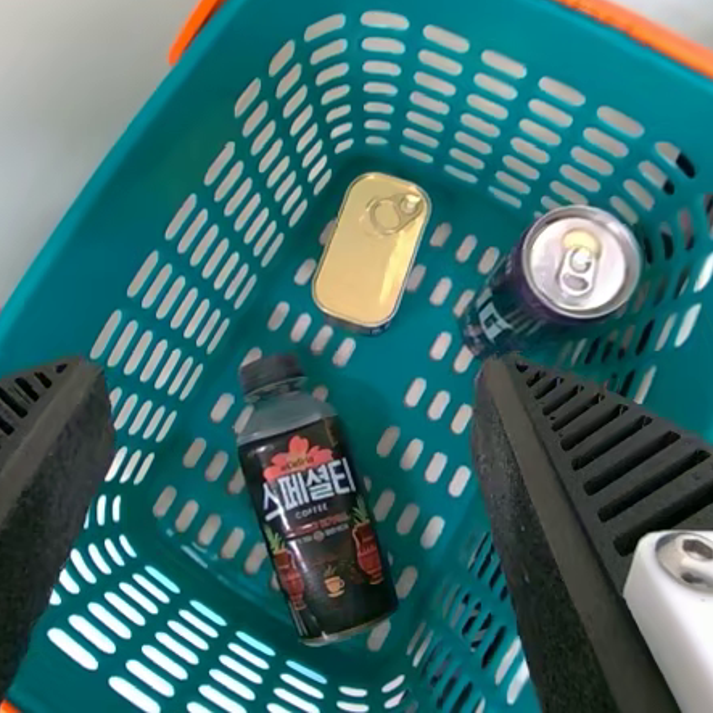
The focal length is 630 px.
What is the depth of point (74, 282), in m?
0.260
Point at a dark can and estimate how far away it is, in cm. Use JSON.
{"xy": [570, 271], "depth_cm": 29.2}
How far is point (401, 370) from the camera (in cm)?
43.4
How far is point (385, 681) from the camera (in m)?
0.369
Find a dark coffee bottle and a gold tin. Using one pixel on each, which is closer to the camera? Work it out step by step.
Dark coffee bottle: pixel (313, 504), depth ≈ 35.0 cm
Gold tin: pixel (369, 251), depth ≈ 40.5 cm
Compare the depths: 35.0 < 40.5
Answer: dark coffee bottle
